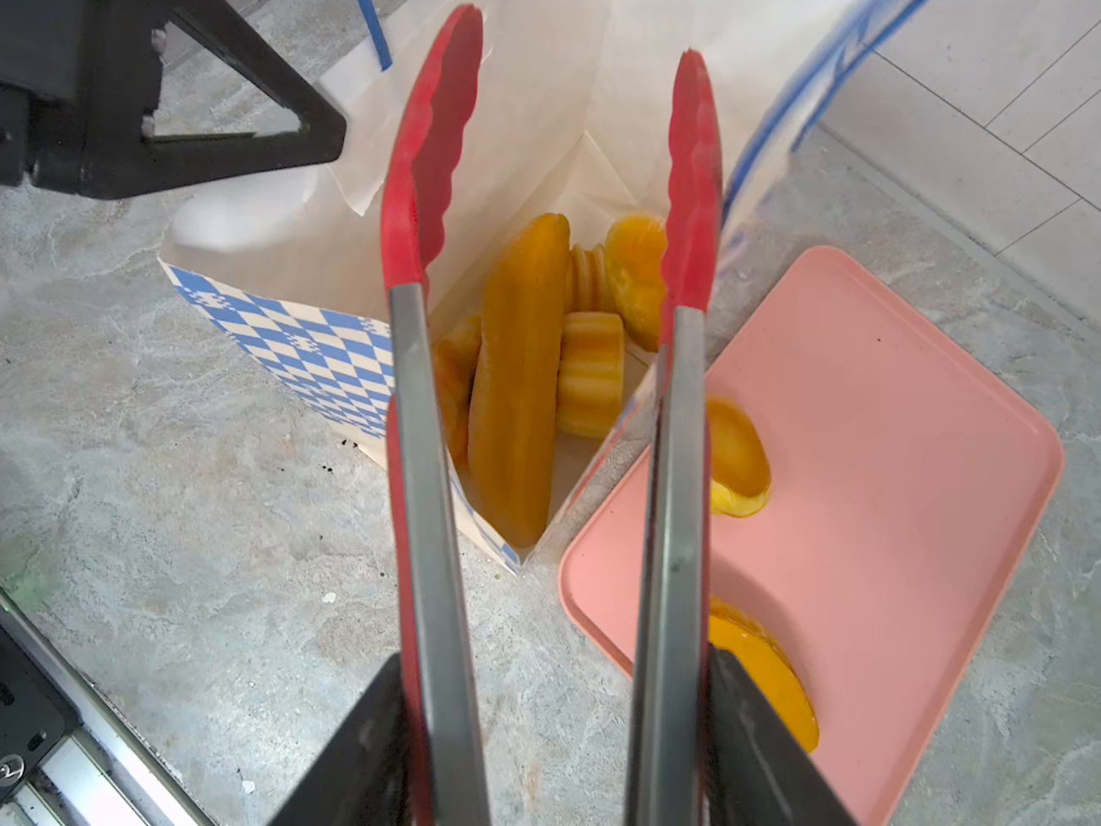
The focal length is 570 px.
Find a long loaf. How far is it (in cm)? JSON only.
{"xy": [518, 385], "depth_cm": 34.7}
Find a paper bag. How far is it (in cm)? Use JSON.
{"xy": [304, 349], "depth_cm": 20.9}
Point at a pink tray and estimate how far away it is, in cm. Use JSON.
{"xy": [916, 446], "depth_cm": 46.9}
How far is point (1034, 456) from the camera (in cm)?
47.6
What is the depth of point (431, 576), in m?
0.080
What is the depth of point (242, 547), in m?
0.402
